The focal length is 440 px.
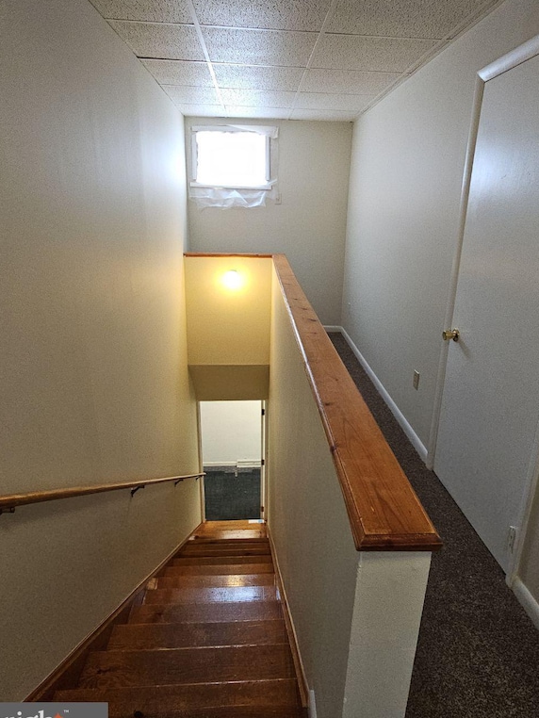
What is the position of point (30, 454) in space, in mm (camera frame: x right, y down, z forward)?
(-722, 288, 1357)

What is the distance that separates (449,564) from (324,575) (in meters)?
1.06

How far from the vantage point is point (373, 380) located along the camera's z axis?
147 inches

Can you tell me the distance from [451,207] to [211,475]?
543 cm

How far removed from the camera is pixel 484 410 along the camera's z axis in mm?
2024

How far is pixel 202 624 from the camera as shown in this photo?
1.99m

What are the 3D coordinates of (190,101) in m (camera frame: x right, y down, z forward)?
(-0.69, -2.27, 3.79)

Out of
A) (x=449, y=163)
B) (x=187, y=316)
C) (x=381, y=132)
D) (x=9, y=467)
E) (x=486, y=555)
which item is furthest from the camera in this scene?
(x=187, y=316)

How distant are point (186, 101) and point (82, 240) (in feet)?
9.19

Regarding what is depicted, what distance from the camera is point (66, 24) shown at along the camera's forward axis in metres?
1.53

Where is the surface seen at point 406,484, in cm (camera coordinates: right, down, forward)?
(29, 26, 91)

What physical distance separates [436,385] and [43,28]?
92.3 inches

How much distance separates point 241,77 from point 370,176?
1478 millimetres

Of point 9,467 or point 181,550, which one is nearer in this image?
point 9,467

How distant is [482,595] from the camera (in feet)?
5.95

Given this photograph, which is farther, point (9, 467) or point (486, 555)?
point (486, 555)

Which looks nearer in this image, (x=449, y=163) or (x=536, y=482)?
(x=536, y=482)

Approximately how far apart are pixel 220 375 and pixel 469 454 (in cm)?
297

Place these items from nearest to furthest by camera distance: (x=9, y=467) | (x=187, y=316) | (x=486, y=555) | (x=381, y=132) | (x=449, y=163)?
1. (x=9, y=467)
2. (x=486, y=555)
3. (x=449, y=163)
4. (x=381, y=132)
5. (x=187, y=316)

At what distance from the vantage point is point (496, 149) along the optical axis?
1899mm

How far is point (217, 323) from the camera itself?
4.41m

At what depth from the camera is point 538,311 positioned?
5.37ft

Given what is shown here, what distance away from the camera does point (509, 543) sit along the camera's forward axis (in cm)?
184
